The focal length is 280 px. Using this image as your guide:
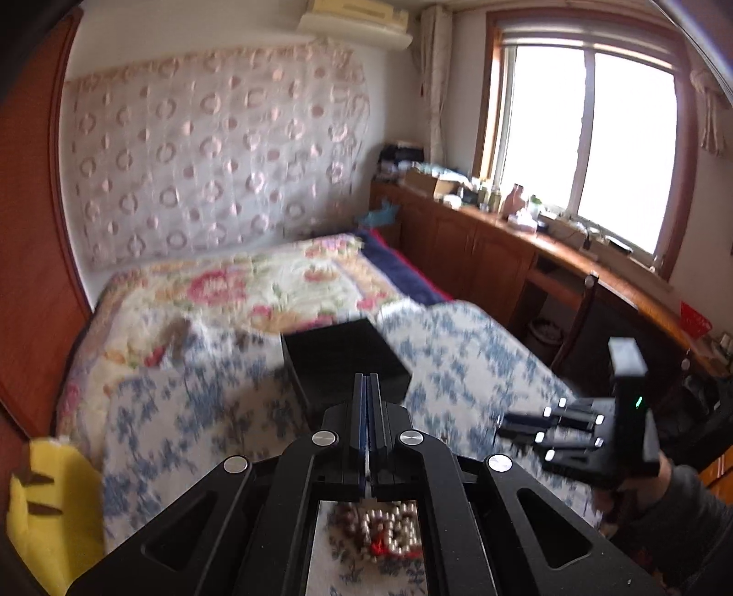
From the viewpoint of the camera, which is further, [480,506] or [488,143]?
[488,143]

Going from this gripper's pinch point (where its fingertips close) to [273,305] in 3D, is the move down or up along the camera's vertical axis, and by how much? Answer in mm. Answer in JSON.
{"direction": "up", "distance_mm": 59}

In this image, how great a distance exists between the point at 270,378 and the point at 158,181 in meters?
1.891

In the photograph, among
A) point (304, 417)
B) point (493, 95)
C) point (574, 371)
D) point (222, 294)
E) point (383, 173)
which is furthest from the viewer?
point (383, 173)

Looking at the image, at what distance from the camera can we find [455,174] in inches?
68.83

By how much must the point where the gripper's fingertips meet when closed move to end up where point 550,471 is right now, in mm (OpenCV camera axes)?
(159, 102, 44)

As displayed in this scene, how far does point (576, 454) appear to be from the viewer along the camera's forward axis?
169 mm

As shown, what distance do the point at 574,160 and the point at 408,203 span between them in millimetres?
1224

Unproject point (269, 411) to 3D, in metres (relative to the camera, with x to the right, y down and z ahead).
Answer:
(-0.120, 0.123, 0.320)

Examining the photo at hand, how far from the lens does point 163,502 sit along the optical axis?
7.46 inches

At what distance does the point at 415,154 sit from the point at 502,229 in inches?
43.75

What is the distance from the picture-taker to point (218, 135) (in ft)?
4.695

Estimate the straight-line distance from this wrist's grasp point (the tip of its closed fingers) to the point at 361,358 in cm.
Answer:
22.5

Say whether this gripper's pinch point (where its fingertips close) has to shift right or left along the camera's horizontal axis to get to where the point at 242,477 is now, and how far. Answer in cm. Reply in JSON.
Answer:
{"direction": "left", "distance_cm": 3.3}

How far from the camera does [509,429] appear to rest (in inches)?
9.28

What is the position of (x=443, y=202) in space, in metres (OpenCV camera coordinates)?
(0.484, -0.687, 1.636)

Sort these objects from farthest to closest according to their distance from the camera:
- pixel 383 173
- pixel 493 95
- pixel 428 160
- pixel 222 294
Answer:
1. pixel 383 173
2. pixel 428 160
3. pixel 493 95
4. pixel 222 294

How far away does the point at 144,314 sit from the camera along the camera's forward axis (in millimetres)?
834

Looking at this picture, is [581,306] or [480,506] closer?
[480,506]

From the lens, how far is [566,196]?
4.397 ft

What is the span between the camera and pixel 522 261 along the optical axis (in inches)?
49.64

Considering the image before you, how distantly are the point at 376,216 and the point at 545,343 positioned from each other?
1.389 metres

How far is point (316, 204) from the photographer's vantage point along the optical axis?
6.809 feet

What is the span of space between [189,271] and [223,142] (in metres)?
1.019

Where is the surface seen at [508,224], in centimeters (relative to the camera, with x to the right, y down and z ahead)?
(79.0, -48.8, 137.5)

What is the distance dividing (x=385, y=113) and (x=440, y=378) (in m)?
2.304
